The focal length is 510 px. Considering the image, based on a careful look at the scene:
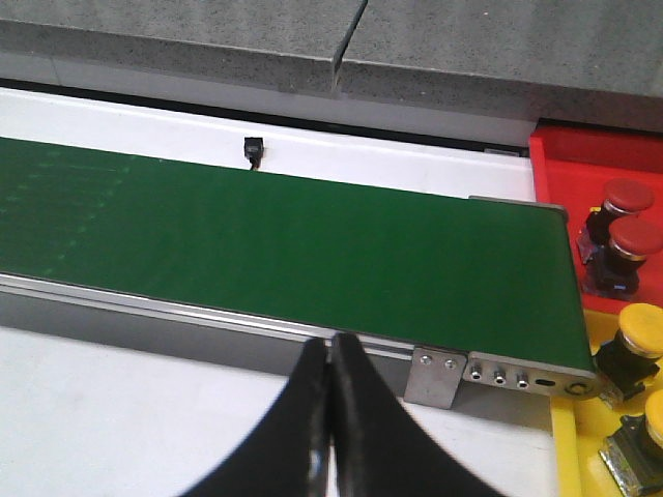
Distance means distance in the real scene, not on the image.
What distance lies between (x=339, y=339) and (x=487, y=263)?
0.938 ft

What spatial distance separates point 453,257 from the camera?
37.5 cm

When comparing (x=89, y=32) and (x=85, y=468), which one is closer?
(x=85, y=468)

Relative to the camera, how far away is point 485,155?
58.1cm

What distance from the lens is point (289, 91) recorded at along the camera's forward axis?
0.586 metres

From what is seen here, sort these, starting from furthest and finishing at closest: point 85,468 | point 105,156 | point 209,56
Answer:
1. point 209,56
2. point 105,156
3. point 85,468

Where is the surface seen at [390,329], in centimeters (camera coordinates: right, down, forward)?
(4.0, 6.0, 33.1)

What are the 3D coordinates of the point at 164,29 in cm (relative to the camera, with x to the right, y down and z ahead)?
(-18.5, -23.4, 58.0)

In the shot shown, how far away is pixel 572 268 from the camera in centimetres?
37.1

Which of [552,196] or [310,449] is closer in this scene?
[310,449]

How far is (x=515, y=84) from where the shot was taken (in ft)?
1.700

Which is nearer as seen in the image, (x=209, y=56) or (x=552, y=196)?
(x=552, y=196)

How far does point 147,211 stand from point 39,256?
0.266 ft

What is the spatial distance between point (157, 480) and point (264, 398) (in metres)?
0.086

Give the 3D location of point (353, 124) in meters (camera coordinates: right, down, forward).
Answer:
(0.030, -0.133, 0.608)

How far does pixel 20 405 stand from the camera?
0.367 m

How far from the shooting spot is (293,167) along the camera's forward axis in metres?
0.564

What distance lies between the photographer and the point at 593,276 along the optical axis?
0.419 metres

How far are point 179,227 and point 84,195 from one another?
3.66 inches

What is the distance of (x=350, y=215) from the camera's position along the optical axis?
0.404 metres

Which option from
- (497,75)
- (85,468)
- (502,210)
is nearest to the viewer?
(85,468)

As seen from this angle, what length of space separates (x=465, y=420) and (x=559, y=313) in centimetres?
10.0

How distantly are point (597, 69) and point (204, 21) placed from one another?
434mm
